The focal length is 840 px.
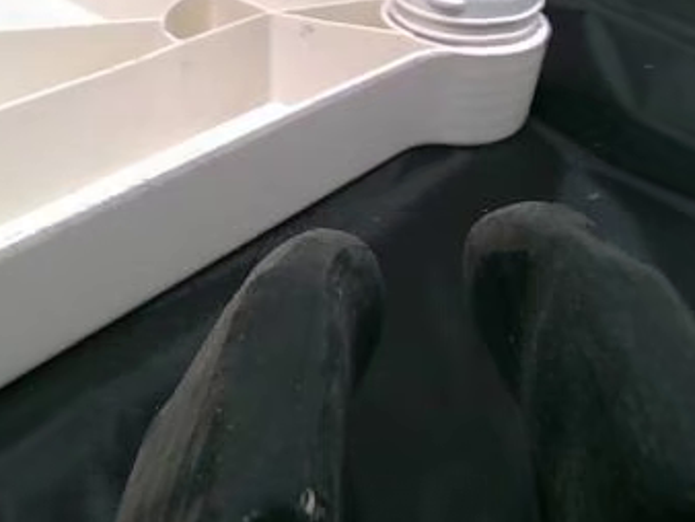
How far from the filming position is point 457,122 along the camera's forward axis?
0.250m

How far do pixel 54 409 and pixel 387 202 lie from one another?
103 millimetres

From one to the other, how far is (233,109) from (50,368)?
0.338 ft

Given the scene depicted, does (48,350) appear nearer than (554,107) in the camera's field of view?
Yes

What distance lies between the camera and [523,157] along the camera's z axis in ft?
0.852

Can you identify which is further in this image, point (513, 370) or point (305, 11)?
point (305, 11)

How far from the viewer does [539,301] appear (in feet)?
0.262

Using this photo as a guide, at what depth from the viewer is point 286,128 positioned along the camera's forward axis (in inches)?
7.69

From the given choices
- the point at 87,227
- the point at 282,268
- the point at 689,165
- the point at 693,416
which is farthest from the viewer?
the point at 689,165

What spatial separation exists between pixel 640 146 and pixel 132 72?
0.520 ft

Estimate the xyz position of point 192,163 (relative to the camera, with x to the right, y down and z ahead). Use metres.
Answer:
(-0.033, -0.021, 0.176)

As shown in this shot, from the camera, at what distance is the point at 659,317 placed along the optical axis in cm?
7.0

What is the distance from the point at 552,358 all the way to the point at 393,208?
6.24 inches

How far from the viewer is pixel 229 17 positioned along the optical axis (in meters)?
0.258

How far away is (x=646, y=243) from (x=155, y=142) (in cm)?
14.0

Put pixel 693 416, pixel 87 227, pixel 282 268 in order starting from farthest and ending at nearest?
pixel 87 227 > pixel 282 268 > pixel 693 416

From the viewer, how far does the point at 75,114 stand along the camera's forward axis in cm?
20.7

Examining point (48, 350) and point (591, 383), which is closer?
point (591, 383)

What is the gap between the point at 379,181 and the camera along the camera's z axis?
0.785 ft

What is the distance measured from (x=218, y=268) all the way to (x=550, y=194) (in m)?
0.101

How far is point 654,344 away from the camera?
0.067 meters

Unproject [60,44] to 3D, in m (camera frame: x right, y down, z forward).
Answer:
(-0.082, -0.062, 0.233)

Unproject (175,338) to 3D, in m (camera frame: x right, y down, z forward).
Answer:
(-0.038, 0.016, 0.188)
